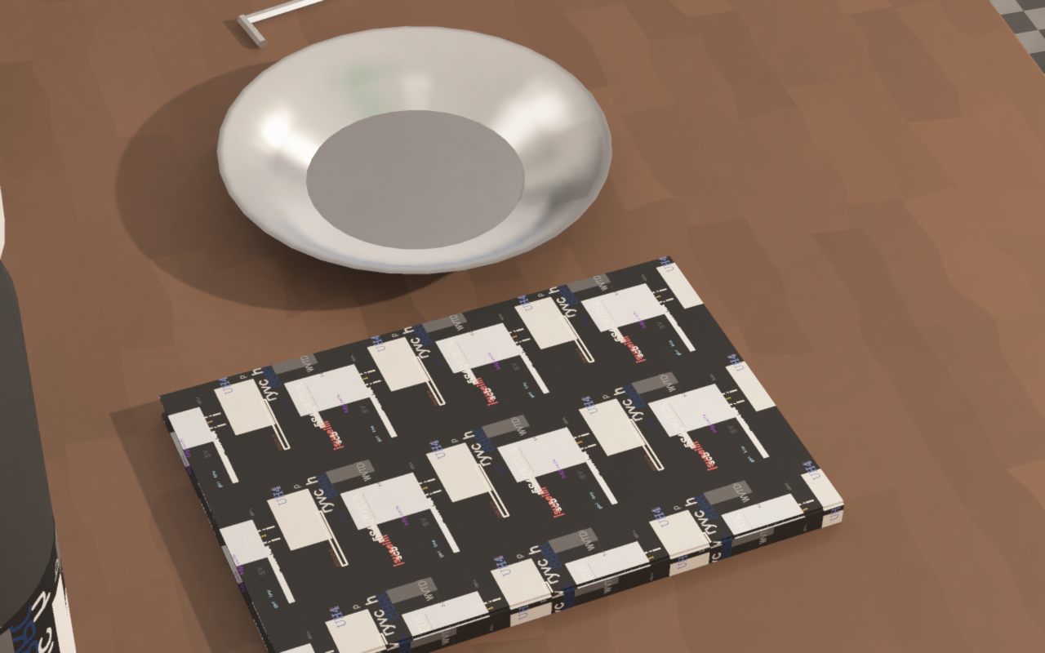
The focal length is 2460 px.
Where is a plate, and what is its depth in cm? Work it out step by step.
Pixel: (414, 149)
Edge pixels: (217, 150), (611, 150)
Size in pixels = 611 - 217 = 394 px
Real size ≈ 15.5 cm
Distance = focal length * real size / size in pixels = 2460 * 15.5 / 394 = 96.8 cm
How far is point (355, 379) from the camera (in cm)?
89.2
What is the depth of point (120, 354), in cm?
91.4
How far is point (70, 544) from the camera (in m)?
0.844
